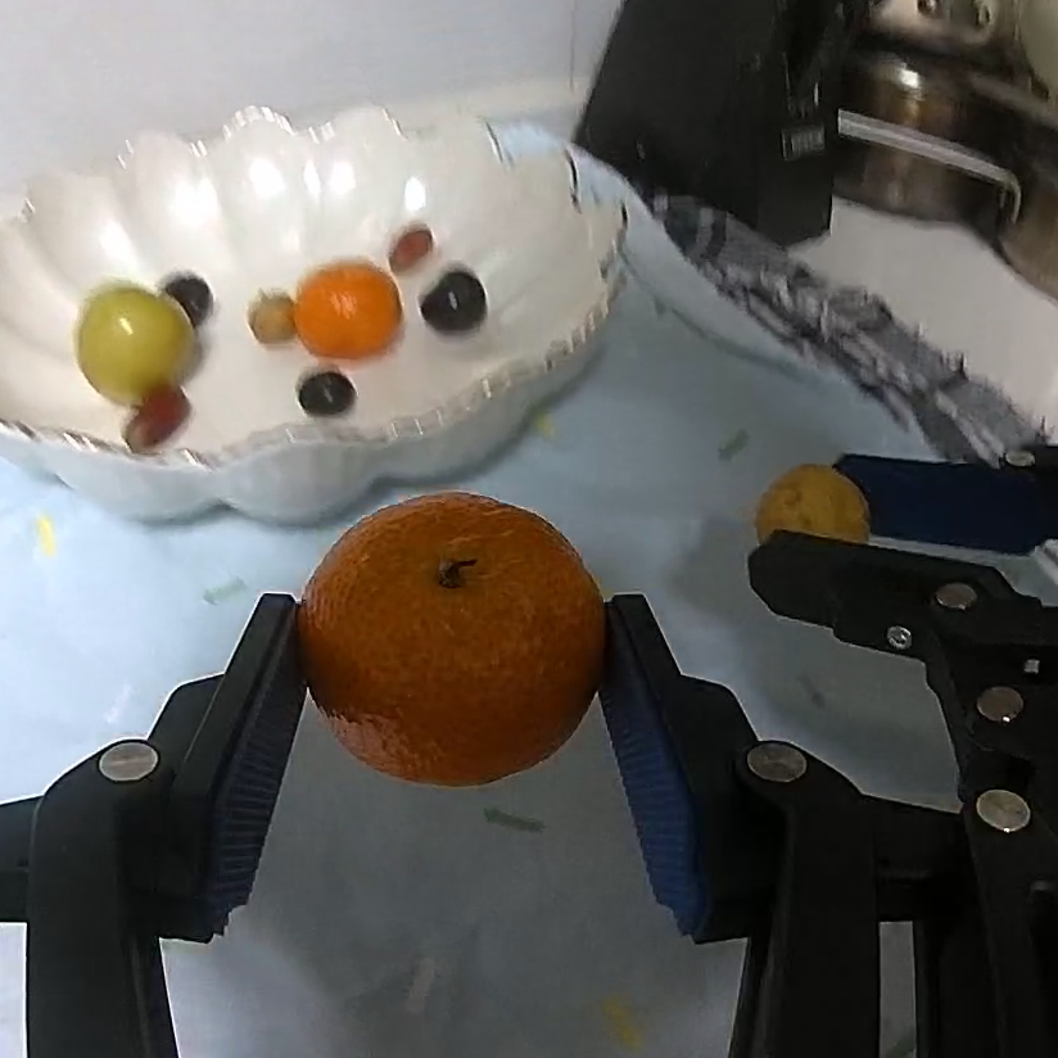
Is the x-value of the mandarin at x=448, y=625 larger than that of the green fruit at x=135, y=342 in the image? Answer: yes
If this photo were rotated 180 degrees, which would then sit nearer the top edge, the mandarin at x=448, y=625 or the green fruit at x=135, y=342? Answer: the mandarin
After mirroring the image horizontally, which of the two has the larger x coordinate, the green fruit at x=135, y=342 or the mandarin at x=448, y=625? Answer: the green fruit
